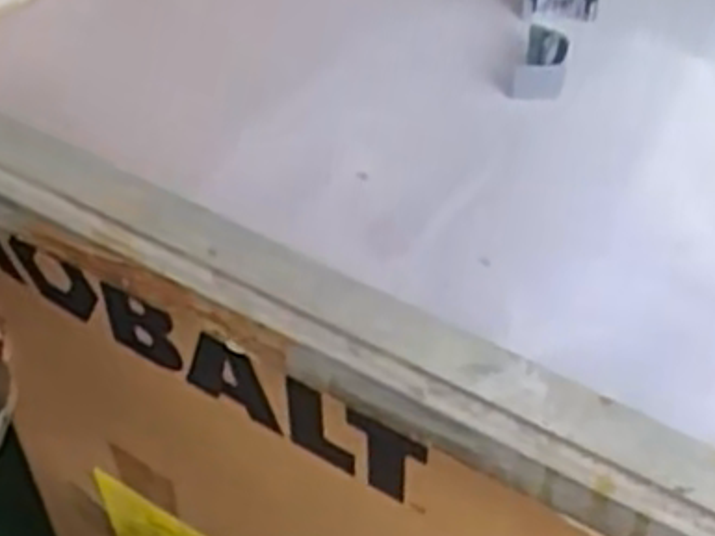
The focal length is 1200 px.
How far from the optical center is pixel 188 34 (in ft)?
2.266

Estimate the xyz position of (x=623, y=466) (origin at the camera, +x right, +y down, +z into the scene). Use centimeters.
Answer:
(9.0, 6.7, 39.8)

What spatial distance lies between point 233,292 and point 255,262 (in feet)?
0.046

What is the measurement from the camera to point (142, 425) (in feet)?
2.079

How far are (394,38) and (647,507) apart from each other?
352 millimetres

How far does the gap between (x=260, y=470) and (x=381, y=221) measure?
174 mm

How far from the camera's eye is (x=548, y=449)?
1.324ft

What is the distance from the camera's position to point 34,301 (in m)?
0.624

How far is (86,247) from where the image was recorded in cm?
48.4

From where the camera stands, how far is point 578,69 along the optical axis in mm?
573

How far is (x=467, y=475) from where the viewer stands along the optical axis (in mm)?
475

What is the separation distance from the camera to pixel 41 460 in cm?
76.8

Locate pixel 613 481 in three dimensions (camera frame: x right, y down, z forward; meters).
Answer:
(0.086, 0.072, 0.394)

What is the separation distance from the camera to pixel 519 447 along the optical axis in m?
0.404

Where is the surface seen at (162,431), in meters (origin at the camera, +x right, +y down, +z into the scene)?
(-0.099, 0.085, 0.624)

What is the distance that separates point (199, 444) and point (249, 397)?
7.6 centimetres

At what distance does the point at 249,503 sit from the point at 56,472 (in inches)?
7.88
